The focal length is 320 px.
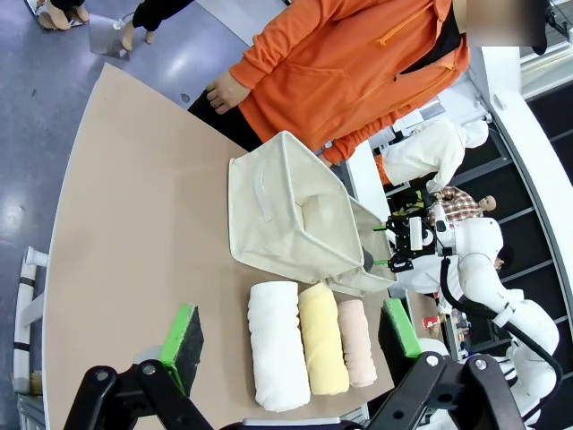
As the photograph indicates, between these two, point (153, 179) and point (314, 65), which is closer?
point (153, 179)

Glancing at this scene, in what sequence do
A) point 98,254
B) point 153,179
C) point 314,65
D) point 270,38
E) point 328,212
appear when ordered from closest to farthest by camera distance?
point 98,254
point 153,179
point 270,38
point 314,65
point 328,212

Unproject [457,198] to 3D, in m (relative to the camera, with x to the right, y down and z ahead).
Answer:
(2.017, -0.256, 3.426)

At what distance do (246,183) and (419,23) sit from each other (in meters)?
0.498

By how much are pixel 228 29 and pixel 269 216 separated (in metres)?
2.997

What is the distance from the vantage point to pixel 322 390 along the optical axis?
556 millimetres

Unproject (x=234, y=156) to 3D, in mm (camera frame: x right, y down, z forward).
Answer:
(-108, -134, 664)

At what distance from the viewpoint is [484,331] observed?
12.285 ft

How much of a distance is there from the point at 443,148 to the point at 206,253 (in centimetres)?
213.3

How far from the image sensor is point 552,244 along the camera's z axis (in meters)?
3.319

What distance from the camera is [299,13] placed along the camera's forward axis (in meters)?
0.553

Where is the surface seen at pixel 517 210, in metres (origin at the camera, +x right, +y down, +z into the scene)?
(3.382, -0.149, 3.892)

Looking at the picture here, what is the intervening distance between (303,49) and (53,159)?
41.57 inches

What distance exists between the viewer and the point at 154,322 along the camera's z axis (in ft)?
1.232

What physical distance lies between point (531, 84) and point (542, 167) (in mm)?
1469

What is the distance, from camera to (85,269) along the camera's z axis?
1.054 ft

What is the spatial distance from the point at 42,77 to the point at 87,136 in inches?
46.83

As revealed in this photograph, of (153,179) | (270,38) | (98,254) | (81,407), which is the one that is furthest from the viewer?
(270,38)

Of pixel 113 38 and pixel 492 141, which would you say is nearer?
pixel 113 38

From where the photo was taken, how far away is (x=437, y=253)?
29.39 inches

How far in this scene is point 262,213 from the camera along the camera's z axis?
21.44 inches

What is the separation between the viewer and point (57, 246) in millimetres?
300

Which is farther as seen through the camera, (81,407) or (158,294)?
(158,294)
